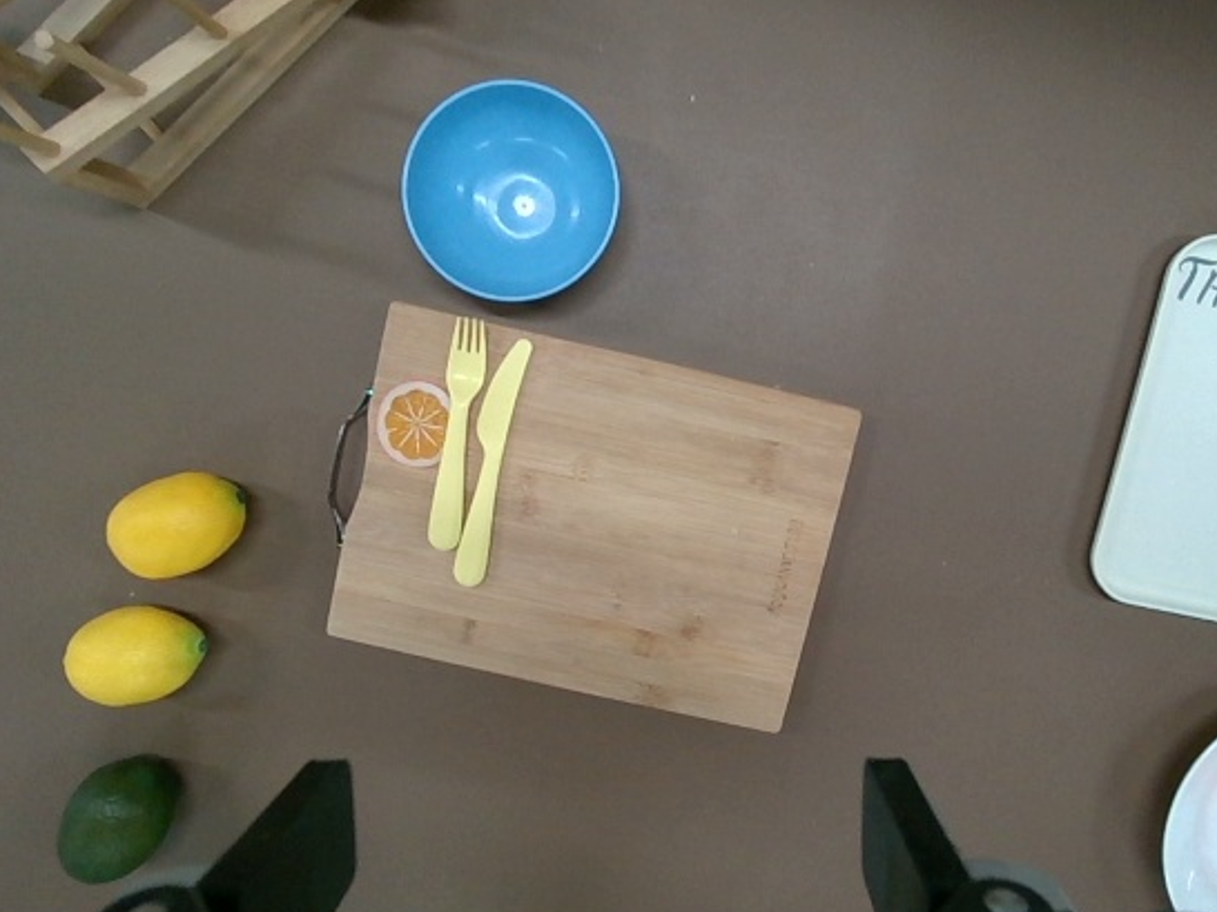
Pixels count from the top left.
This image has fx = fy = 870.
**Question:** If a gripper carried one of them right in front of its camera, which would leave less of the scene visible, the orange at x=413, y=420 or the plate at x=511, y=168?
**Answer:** the plate

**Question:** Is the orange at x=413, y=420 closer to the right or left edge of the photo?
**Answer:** left

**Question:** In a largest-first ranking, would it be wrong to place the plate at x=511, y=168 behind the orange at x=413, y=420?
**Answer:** yes

